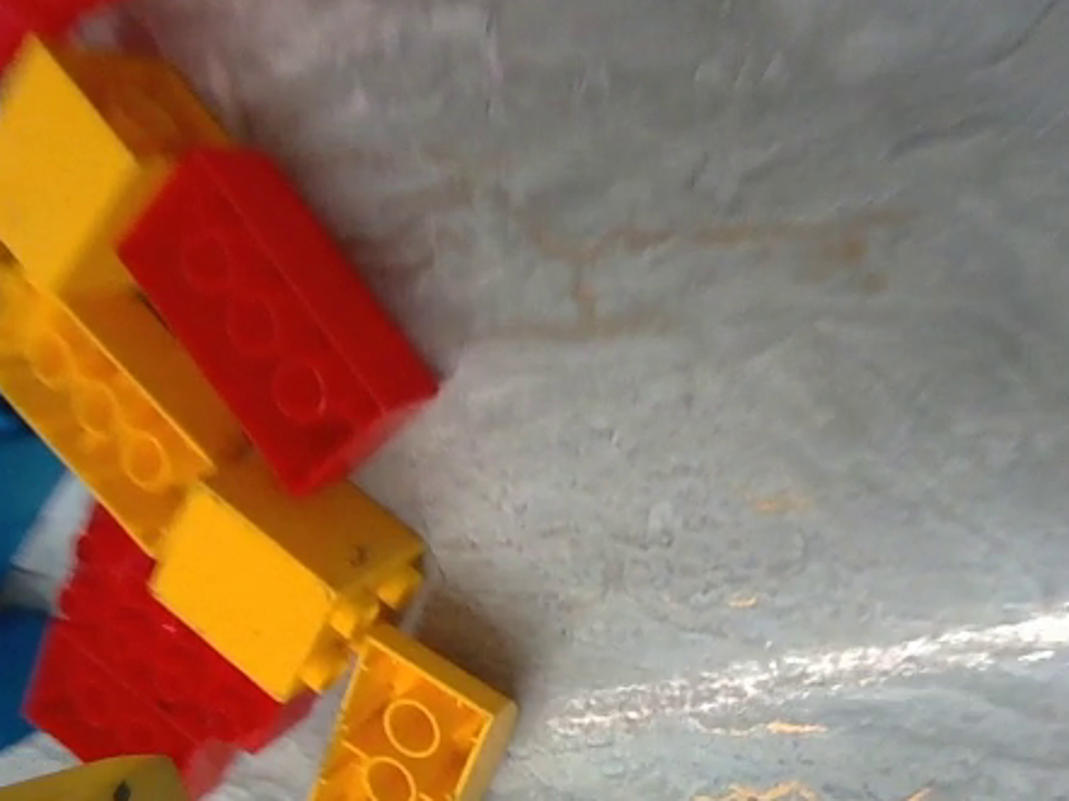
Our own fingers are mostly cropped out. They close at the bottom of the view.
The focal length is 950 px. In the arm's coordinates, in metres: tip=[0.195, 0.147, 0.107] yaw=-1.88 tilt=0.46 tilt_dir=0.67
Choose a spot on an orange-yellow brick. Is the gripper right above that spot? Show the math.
Orange-yellow brick: pixel (405, 768)
Where the gripper would land: (839, 538)
Offset right in the image ≈ -0.085 m
Offset up in the image ≈ -0.051 m
Image right, in the arm's axes = (cos(yaw), sin(yaw)) = (cos(-1.88), sin(-1.88)) = (-0.304, -0.953)
Image up, in the arm's axes = (-sin(yaw), cos(yaw)) = (0.953, -0.304)
Move = offset right · image right + offset up · image up = -0.085 · (-0.304, -0.953) + (-0.051) · (0.953, -0.304) = (-0.023, 0.097) m
Goal = tip + move = (0.195, 0.147) + (-0.023, 0.097) = (0.172, 0.244) m
Length of the move = √((-0.023)² + 0.097²) = 0.100 m
Lined up (within 0.02 m)? 0.100 ≥ 0.02, so no
